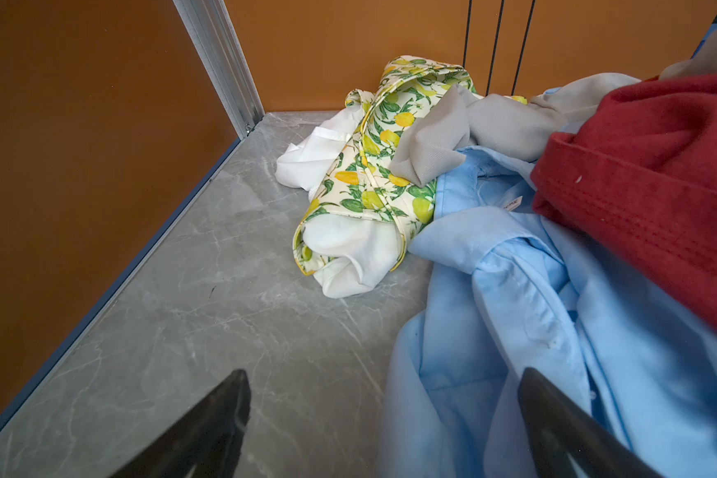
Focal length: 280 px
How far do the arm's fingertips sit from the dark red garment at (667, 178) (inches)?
5 inches.
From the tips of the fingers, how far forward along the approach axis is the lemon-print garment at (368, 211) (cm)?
13 centimetres.
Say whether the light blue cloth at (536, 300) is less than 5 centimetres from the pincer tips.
No.
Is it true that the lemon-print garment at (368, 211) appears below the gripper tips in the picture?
No.
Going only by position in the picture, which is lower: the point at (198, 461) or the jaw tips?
The point at (198, 461).
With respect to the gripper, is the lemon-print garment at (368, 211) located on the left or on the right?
Left.
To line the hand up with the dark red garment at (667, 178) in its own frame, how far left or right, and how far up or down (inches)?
Right by 4 inches, up by 2 inches.
